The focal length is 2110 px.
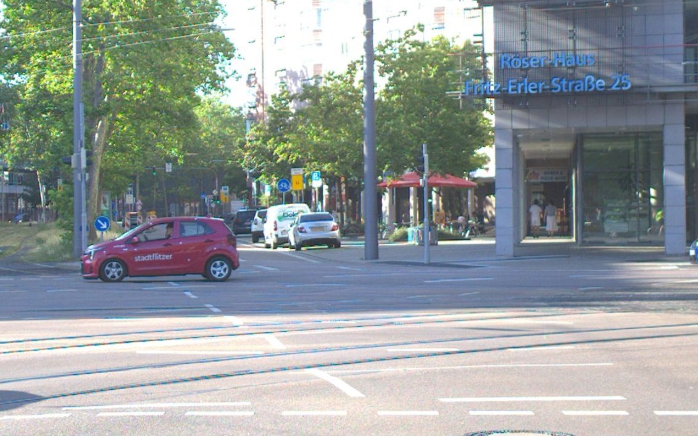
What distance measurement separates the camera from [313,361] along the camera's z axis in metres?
21.6

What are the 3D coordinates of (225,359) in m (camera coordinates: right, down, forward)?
(-1.31, 1.49, 22.30)

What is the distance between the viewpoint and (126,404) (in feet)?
56.6

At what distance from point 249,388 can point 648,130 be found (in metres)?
51.3

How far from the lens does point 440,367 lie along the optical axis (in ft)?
67.5

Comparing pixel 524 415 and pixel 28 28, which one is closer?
pixel 524 415

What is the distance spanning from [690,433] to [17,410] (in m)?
5.38

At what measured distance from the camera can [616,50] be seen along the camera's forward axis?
63809 millimetres

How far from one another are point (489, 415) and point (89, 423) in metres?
3.01

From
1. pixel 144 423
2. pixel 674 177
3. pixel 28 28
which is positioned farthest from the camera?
pixel 28 28

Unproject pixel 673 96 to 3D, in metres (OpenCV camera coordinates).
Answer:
(9.60, -3.59, 63.21)

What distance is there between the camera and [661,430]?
49.1 ft

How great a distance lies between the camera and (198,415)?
16051 millimetres

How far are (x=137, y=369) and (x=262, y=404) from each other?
14.4 feet

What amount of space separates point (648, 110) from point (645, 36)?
2.18 metres

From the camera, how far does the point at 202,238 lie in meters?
47.8

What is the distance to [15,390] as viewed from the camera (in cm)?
1865

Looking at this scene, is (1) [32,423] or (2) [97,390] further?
(2) [97,390]

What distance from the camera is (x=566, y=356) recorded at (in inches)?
861

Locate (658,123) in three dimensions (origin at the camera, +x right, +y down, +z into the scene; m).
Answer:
(9.24, -2.80, 63.53)

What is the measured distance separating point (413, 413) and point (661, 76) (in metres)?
48.3

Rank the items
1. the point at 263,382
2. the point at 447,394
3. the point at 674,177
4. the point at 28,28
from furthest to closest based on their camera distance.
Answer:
the point at 28,28, the point at 674,177, the point at 263,382, the point at 447,394

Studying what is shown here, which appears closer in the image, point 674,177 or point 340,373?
point 340,373
